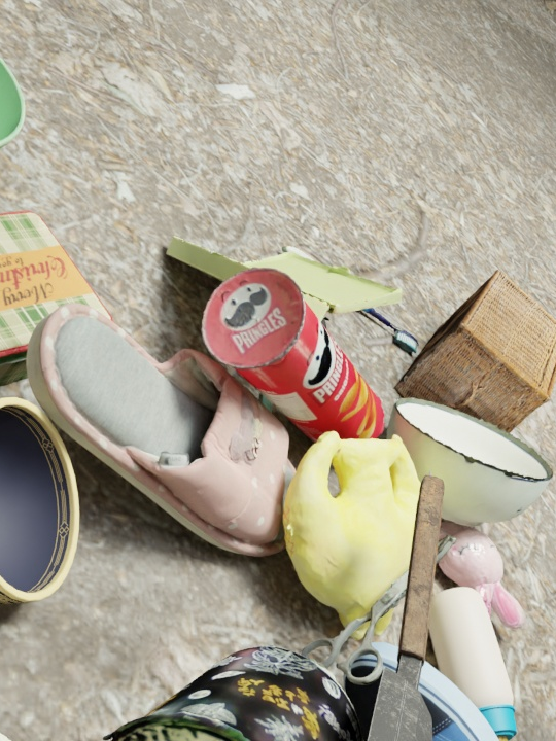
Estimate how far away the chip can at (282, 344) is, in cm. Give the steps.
Edge pixels: (238, 273), (358, 439)
Real size across the line of sight ≈ 15.6 cm
Apparent size = √((358 − 238)² + (439 − 273)²) = 205 px
Focal length ≈ 940 px
Distance = focal length × real size ÷ apparent size = 940 × 15.6 ÷ 205 = 71.5 cm
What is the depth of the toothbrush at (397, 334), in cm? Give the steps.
Edge pixels: (287, 246), (417, 353)
Real size across the line of sight ≈ 17.6 cm
Apparent size = √((417 − 287)² + (353 − 246)²) = 168 px
Distance = focal length × real size ÷ apparent size = 940 × 17.6 ÷ 168 = 98.5 cm
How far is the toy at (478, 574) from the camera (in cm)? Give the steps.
Edge pixels: (443, 521), (522, 624)
Real size across the line of sight ≈ 11.4 cm
Apparent size = √((522 − 443)² + (624 − 521)²) = 130 px
Distance = focal length × real size ÷ apparent size = 940 × 11.4 ÷ 130 = 82.4 cm
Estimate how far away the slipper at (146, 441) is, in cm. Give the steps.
Edge pixels: (28, 344), (283, 544)
Real size across the line of sight ≈ 21.9 cm
Apparent size = √((283 − 28)² + (544 − 344)²) = 324 px
Distance = focal length × real size ÷ apparent size = 940 × 21.9 ÷ 324 = 63.5 cm
